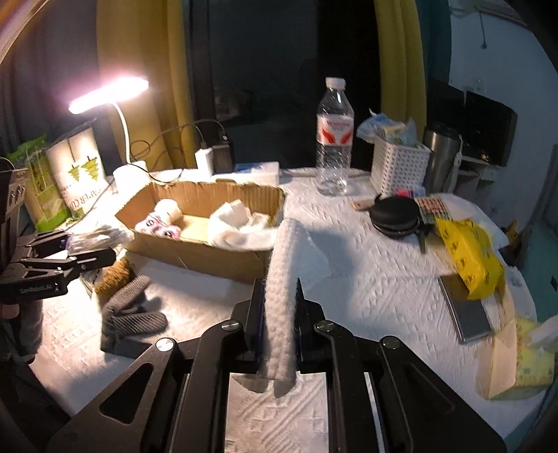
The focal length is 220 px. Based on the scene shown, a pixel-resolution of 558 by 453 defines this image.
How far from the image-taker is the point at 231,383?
0.160m

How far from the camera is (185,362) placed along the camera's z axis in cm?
6.4

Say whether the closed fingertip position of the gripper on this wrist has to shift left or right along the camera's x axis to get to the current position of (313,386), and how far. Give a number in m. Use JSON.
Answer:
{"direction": "right", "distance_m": 0.033}

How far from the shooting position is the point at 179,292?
244 millimetres

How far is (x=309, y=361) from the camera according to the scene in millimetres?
66

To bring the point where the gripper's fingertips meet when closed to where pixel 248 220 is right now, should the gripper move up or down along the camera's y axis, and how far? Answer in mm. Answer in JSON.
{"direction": "up", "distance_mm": 48}

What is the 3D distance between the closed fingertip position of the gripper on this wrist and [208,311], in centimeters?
13.7

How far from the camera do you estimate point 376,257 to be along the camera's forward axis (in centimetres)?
27.5

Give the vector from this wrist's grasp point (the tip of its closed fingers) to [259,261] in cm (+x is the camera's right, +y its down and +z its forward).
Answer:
(-1.8, -0.2, 8.9)

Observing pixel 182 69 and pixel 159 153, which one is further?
pixel 159 153

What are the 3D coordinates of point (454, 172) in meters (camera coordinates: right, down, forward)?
(0.382, -0.120, 0.331)

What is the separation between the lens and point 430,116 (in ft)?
3.140

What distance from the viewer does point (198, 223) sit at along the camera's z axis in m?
0.351

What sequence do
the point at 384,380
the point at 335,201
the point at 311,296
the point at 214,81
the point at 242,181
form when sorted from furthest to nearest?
the point at 214,81 → the point at 242,181 → the point at 335,201 → the point at 311,296 → the point at 384,380

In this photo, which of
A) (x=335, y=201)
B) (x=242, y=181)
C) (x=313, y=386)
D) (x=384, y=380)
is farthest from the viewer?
(x=242, y=181)

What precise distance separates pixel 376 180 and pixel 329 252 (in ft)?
0.770

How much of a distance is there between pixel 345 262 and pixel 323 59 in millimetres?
785

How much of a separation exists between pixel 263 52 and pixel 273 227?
0.743m

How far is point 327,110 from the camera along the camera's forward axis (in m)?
0.318

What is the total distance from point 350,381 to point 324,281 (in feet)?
0.680

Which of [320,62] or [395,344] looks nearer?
[395,344]

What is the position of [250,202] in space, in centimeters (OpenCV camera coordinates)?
(-3.9, -3.8, 32.4)

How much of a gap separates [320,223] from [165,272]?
249 millimetres

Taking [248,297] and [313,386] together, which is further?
[248,297]

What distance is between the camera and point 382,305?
0.215 meters

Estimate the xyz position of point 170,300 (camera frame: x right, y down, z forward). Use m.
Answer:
(-0.131, 0.090, 0.235)

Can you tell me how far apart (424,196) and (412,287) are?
20.7 cm
